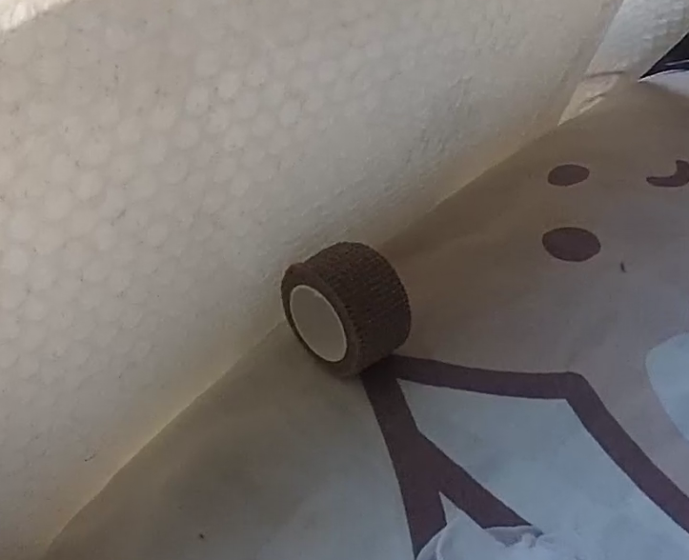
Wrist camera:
Q1. what is distance of the spot at (20, 420) to the camera
A1. 18.4 centimetres, roughly.

Q2. Which sits in front relative to the camera, the spot at (259, 185) or the spot at (89, 127)?
A2. It looks like the spot at (89, 127) is nearer.

Q3. Along the viewing direction, how far away is the spot at (98, 107)?
A3. Around 15.7 centimetres.

Q4. If I'm looking through this camera, how far away is the spot at (532, 115)?
A4. 33.4 centimetres or so.

